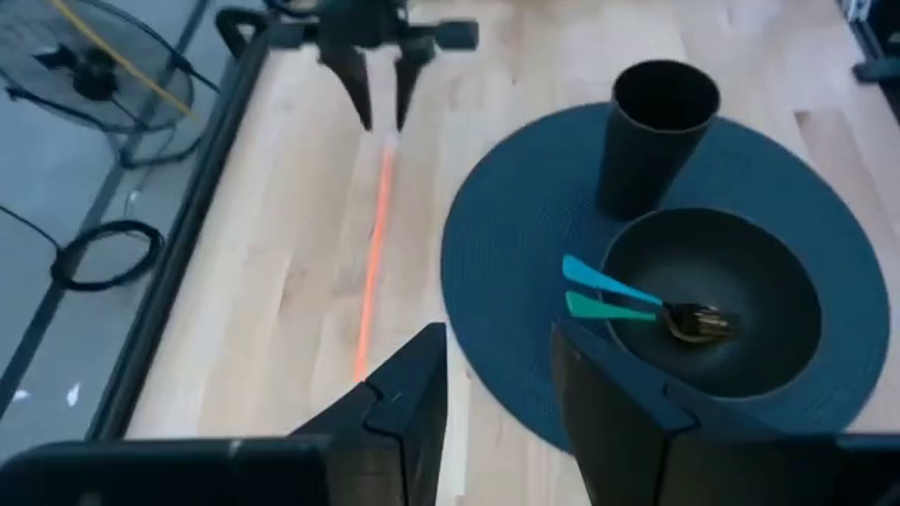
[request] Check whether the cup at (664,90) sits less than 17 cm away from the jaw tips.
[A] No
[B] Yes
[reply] [A] No
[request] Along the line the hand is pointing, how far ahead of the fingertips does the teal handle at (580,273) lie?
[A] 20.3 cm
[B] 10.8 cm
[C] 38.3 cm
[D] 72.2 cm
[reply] [A] 20.3 cm
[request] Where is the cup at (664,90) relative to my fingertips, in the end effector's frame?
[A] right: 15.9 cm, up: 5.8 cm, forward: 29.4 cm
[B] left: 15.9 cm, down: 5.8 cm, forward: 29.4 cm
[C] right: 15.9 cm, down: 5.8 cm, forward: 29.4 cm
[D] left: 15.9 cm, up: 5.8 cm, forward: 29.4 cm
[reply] [A] right: 15.9 cm, up: 5.8 cm, forward: 29.4 cm
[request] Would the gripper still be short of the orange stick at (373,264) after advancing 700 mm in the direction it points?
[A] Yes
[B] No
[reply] [B] No
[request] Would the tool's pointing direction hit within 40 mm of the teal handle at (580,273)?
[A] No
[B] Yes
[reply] [A] No
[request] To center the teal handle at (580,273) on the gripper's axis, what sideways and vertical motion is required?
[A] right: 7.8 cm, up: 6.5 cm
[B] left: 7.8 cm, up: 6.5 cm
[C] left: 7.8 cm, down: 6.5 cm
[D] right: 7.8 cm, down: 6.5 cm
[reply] [D] right: 7.8 cm, down: 6.5 cm
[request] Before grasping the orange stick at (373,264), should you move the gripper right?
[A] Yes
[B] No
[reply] [B] No
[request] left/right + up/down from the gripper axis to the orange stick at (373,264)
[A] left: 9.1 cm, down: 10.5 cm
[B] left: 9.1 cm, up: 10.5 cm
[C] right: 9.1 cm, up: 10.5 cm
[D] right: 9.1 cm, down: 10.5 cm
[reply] [A] left: 9.1 cm, down: 10.5 cm
